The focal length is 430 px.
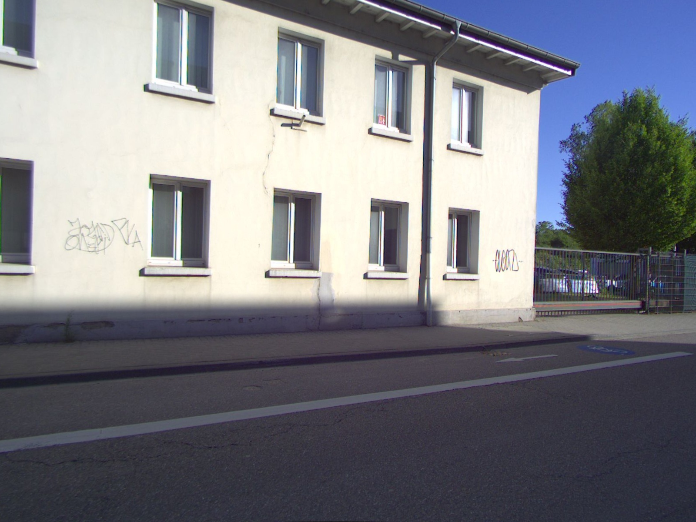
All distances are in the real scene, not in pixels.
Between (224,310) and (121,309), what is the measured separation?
67.2 inches

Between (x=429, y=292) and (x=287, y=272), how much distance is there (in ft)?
12.0

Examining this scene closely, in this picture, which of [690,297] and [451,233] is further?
[690,297]

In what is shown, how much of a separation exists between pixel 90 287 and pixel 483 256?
28.8ft

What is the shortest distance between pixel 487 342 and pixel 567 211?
1054cm

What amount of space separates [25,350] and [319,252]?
5123 millimetres

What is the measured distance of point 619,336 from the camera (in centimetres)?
1035

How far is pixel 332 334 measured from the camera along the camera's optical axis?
336 inches

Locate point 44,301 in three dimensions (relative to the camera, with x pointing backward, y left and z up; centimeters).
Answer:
(-653, 471, -60)

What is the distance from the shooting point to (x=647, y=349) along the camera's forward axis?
855 cm

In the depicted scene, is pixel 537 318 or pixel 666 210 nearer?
pixel 537 318

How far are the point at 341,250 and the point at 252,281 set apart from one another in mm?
2022

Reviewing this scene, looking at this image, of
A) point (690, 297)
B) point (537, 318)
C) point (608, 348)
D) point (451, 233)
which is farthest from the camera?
point (690, 297)

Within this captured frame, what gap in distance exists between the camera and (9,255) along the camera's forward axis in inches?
258

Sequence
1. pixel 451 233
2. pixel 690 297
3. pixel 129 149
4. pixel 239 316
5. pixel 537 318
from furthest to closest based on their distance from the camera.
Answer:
pixel 690 297 > pixel 537 318 > pixel 451 233 > pixel 239 316 > pixel 129 149

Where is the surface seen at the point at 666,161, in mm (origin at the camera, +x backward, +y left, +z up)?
(-14988, -10947, 3292)

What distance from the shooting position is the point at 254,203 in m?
8.11

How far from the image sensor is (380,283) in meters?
9.53

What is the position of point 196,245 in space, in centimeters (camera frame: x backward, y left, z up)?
(-814, 289, 29)

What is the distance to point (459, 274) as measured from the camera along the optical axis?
10.6 meters

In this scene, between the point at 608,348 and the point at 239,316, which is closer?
the point at 239,316

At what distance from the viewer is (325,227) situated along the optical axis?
8852 mm

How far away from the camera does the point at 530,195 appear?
39.0ft
